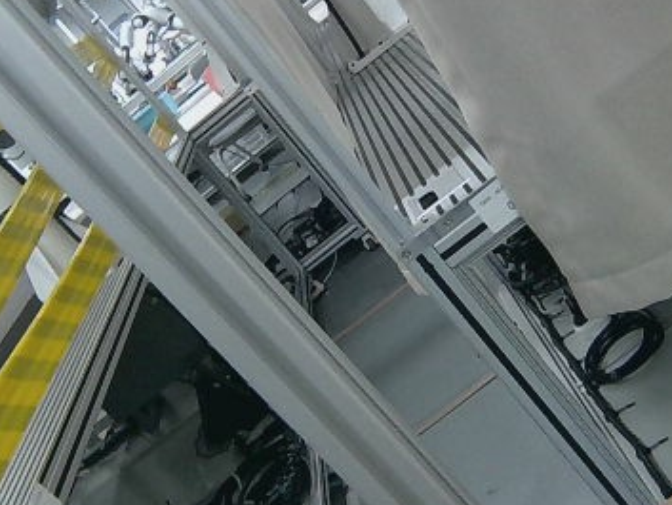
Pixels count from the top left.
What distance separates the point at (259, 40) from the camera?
92.5cm
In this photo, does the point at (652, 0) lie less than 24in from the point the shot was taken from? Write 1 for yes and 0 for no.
0
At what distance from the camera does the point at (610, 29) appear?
93.1cm
